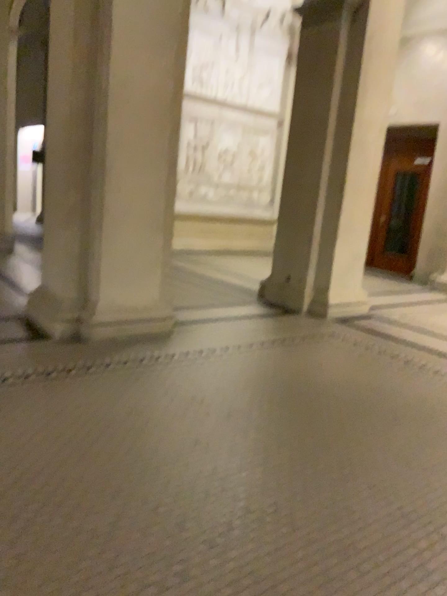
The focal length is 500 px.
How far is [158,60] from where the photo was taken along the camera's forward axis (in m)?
3.67

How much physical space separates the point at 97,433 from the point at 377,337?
3.10m

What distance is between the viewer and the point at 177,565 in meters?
1.58

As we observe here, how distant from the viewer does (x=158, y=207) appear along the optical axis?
3.91m

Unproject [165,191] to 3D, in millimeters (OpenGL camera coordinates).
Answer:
(-451, 791, -3938)

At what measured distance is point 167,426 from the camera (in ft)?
8.28

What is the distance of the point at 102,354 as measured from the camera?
3518mm

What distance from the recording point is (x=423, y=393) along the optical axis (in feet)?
11.0

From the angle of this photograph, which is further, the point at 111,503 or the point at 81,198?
the point at 81,198

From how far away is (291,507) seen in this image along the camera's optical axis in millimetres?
1941

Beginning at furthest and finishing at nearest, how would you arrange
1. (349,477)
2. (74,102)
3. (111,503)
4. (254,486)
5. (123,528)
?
(74,102)
(349,477)
(254,486)
(111,503)
(123,528)

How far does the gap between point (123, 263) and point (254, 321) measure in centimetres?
155

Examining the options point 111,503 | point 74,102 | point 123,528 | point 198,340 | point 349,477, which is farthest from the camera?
point 198,340

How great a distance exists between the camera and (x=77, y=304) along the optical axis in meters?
3.77

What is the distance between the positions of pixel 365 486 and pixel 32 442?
147cm

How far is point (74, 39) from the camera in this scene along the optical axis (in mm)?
3531

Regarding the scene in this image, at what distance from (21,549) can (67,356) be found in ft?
6.22

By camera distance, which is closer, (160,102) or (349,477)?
(349,477)

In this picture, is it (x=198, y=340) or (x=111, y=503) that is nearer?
(x=111, y=503)

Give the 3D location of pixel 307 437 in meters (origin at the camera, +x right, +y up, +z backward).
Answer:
(0.43, -0.75, -2.55)

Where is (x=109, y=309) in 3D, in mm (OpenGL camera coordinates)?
(-859, -138, -3797)

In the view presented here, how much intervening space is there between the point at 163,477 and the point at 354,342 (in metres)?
2.80

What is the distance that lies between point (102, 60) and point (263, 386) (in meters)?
2.48
